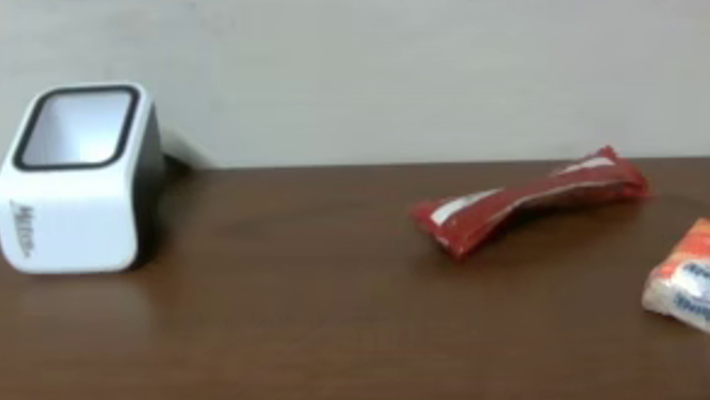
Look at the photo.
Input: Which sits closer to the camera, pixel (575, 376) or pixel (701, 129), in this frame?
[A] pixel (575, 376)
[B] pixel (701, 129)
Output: [A] pixel (575, 376)
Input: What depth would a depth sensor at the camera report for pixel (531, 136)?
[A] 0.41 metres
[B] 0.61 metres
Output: [B] 0.61 metres
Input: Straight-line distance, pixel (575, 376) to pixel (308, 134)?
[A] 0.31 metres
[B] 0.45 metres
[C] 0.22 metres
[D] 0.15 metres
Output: [A] 0.31 metres
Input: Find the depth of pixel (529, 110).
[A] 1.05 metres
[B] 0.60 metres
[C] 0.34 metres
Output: [B] 0.60 metres
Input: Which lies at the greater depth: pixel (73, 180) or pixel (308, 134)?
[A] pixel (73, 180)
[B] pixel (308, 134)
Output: [B] pixel (308, 134)
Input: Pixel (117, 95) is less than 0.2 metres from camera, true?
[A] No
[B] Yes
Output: [A] No
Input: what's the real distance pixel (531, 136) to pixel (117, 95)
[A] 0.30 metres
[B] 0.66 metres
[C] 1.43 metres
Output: [A] 0.30 metres
